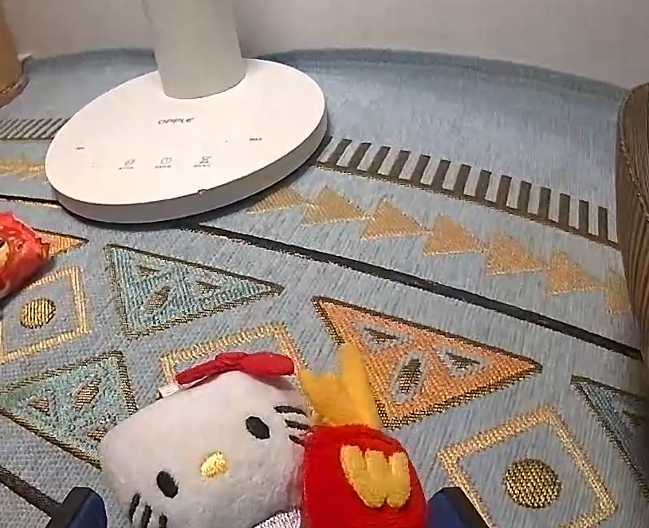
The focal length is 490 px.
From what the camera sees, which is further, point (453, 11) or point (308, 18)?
point (308, 18)

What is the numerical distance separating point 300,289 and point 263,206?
0.175 ft

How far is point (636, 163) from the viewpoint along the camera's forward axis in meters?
0.142

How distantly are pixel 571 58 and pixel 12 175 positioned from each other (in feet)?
1.142

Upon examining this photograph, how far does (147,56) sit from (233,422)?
0.342 metres

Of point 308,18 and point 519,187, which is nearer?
point 519,187

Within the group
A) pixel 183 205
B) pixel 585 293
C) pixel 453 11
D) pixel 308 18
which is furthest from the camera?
pixel 308 18

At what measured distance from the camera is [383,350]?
0.167m

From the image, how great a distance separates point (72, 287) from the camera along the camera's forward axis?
0.193 meters

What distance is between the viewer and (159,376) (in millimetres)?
161

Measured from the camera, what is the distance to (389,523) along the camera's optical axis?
0.327ft

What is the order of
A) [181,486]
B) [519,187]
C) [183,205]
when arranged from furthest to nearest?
[519,187]
[183,205]
[181,486]

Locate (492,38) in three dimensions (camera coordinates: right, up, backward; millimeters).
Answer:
(102, 139, -263)

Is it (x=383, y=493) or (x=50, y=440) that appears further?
(x=50, y=440)

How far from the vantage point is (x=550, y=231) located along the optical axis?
20.9 centimetres

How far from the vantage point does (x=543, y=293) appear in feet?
0.604

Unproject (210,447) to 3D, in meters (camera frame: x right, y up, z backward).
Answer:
(-0.026, -0.041, -0.103)

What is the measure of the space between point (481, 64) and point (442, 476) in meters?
0.243

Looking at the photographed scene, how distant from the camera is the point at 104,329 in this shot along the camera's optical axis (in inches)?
6.94

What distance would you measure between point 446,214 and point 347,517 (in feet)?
0.494

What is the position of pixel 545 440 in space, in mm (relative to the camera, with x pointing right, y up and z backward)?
(74, -53, -141)

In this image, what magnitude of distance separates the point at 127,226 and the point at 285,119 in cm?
9.5

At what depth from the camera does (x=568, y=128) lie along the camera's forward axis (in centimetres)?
26.2
